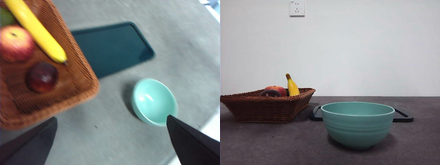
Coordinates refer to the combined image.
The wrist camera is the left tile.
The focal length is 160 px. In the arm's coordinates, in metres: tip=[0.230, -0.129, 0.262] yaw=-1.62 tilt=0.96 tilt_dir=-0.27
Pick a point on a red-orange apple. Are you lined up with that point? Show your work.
Red-orange apple: at (14, 42)
Going straight down, the gripper lands at: (76, 158)
Offset right in the image ≈ -0.151 m
Offset up in the image ≈ 0.185 m
Image right, in the arm's axes = (cos(yaw), sin(yaw)) = (cos(-1.62), sin(-1.62)) = (-0.049, -0.999)
Image up, in the arm's axes = (-sin(yaw), cos(yaw)) = (0.999, -0.049)
Move = offset right * image right + offset up * image up = -0.151 * (-0.049, -0.999) + 0.185 * (0.999, -0.049) = (0.192, 0.142) m
Goal = tip + move = (0.230, -0.129) + (0.192, 0.142) = (0.422, 0.013) m
Distance to move = sqrt(0.192^2 + 0.142^2) = 0.239 m
Lined up (within 0.02 m)? 0.239 >= 0.02, so no
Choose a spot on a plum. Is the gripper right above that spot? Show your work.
Plum: at (42, 77)
Going straight down, the gripper lands at: (76, 158)
Offset right in the image ≈ -0.090 m
Offset up in the image ≈ 0.128 m
Image right, in the arm's axes = (cos(yaw), sin(yaw)) = (cos(-1.62), sin(-1.62)) = (-0.049, -0.999)
Image up, in the arm's axes = (-sin(yaw), cos(yaw)) = (0.999, -0.049)
Move = offset right * image right + offset up * image up = -0.090 * (-0.049, -0.999) + 0.128 * (0.999, -0.049) = (0.132, 0.084) m
Goal = tip + move = (0.230, -0.129) + (0.132, 0.084) = (0.362, -0.045) m
Distance to move = sqrt(0.132^2 + 0.084^2) = 0.156 m
Lined up (within 0.02 m)? 0.156 >= 0.02, so no
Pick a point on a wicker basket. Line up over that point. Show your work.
Wicker basket: at (80, 73)
Going straight down, the gripper lands at: (76, 158)
Offset right in the image ≈ -0.018 m (as if seen from straight overhead; perspective puts the point's pixel right of the landing spot)
Offset up in the image ≈ 0.171 m
Image right, in the arm's axes = (cos(yaw), sin(yaw)) = (cos(-1.62), sin(-1.62)) = (-0.049, -0.999)
Image up, in the arm's axes = (-sin(yaw), cos(yaw)) = (0.999, -0.049)
Move = offset right * image right + offset up * image up = -0.018 * (-0.049, -0.999) + 0.171 * (0.999, -0.049) = (0.172, 0.010) m
Goal = tip + move = (0.230, -0.129) + (0.172, 0.010) = (0.402, -0.119) m
Distance to move = sqrt(0.172^2 + 0.010^2) = 0.172 m
Lined up before moving (within 0.02 m)? 0.172 >= 0.02, so no
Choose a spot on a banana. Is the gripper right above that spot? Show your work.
Banana: at (36, 28)
Going straight down, the gripper lands at: (76, 158)
Offset right in the image ≈ -0.130 m
Offset up in the image ≈ 0.251 m
Image right, in the arm's axes = (cos(yaw), sin(yaw)) = (cos(-1.62), sin(-1.62)) = (-0.049, -0.999)
Image up, in the arm's axes = (-sin(yaw), cos(yaw)) = (0.999, -0.049)
Move = offset right * image right + offset up * image up = -0.130 * (-0.049, -0.999) + 0.251 * (0.999, -0.049) = (0.257, 0.118) m
Goal = tip + move = (0.230, -0.129) + (0.257, 0.118) = (0.487, -0.011) m
Distance to move = sqrt(0.257^2 + 0.118^2) = 0.283 m
Lined up (within 0.02 m)? 0.283 >= 0.02, so no
